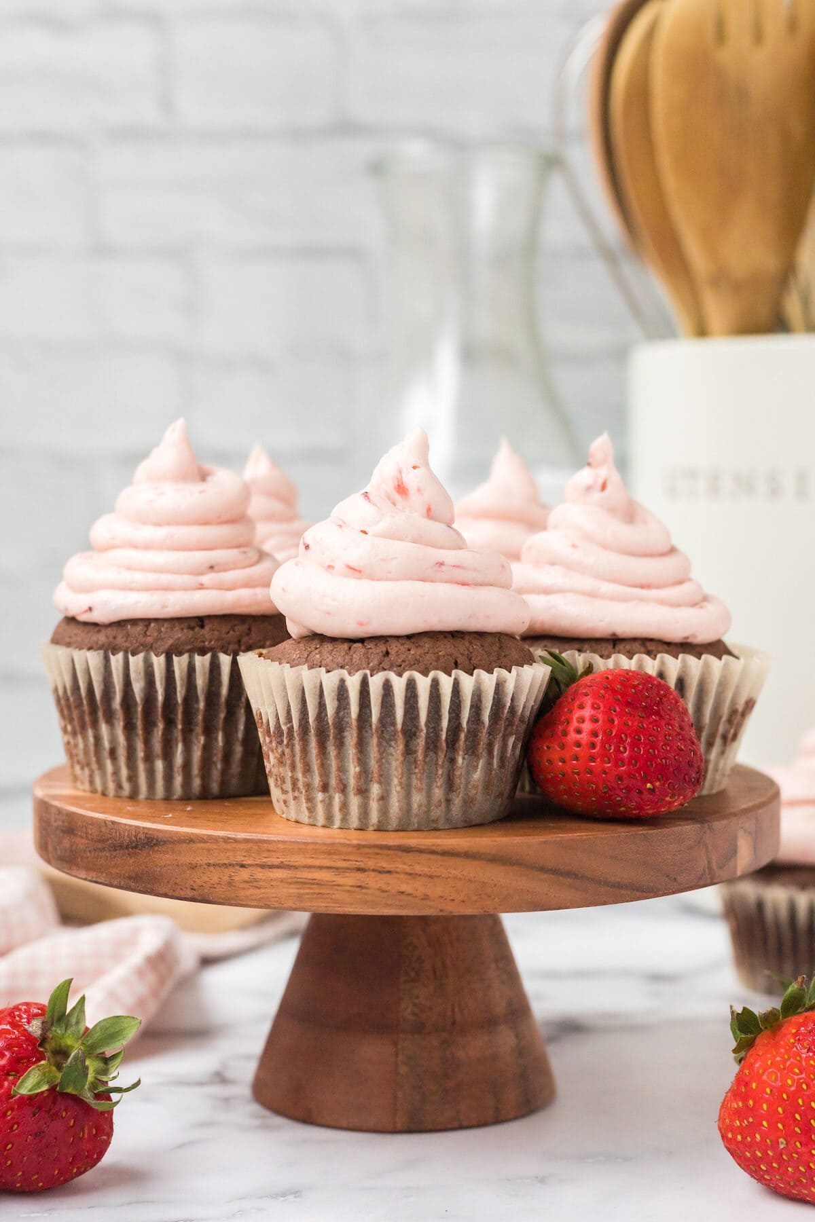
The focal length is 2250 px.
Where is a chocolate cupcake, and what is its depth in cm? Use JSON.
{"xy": [394, 667], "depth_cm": 50.7}
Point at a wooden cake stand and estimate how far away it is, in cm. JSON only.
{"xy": [401, 933], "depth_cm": 55.7}
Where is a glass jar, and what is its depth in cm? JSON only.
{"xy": [466, 316], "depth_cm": 76.5}
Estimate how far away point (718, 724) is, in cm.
57.1
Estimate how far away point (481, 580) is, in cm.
52.0
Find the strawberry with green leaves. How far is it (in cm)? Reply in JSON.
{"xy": [614, 745], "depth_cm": 50.6}
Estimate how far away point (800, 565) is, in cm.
71.8
